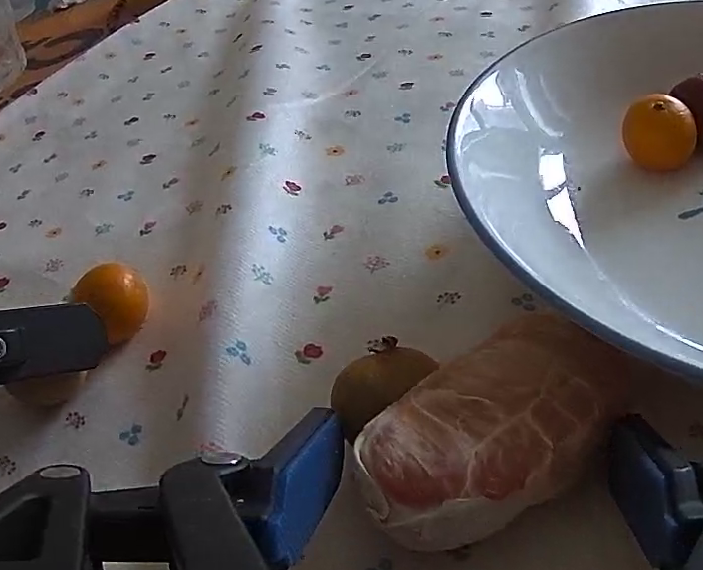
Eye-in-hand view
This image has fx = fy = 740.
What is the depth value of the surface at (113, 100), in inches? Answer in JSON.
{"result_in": 14.7}

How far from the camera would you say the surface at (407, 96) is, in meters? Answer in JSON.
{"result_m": 0.314}

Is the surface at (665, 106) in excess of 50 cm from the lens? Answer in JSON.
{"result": false}

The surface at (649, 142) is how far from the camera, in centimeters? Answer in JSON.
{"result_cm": 22.3}

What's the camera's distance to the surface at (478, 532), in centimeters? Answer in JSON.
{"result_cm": 14.1}

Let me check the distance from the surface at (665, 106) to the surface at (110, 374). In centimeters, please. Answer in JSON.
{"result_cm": 19.3}

